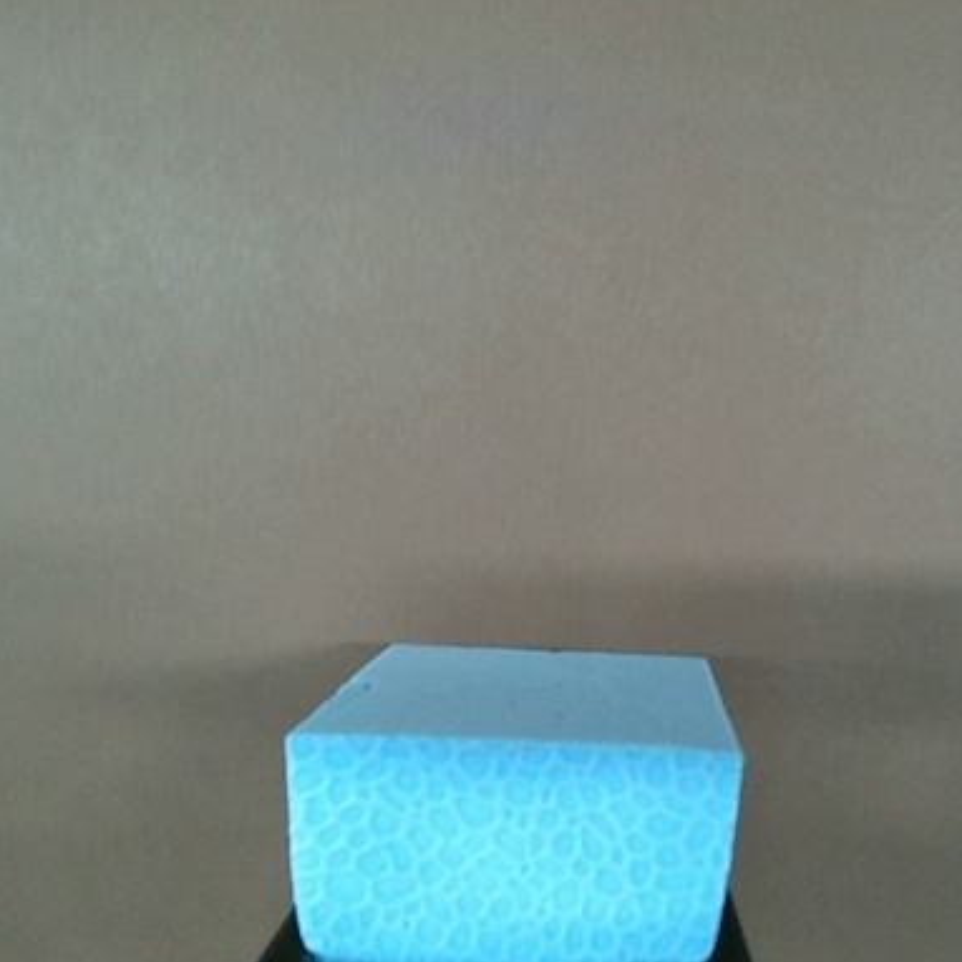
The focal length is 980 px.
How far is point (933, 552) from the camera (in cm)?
20.6
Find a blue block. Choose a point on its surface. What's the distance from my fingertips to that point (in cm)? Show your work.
Where the fingertips would meet: at (523, 938), depth ≈ 16.4 cm
Blue block: at (517, 817), depth ≈ 12.7 cm
Forward = object depth − fingertip depth = 12.7 − 16.4 = -3.7 cm
Right of the fingertips ≈ 0.2 cm
Down from the fingertips ≈ -2.9 cm
Total distance = √(forward² + right² + down²) = √((-3.7)² + 0.2² + (-2.9)²) = 4.7 cm
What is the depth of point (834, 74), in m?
0.191
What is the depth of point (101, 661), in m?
0.199
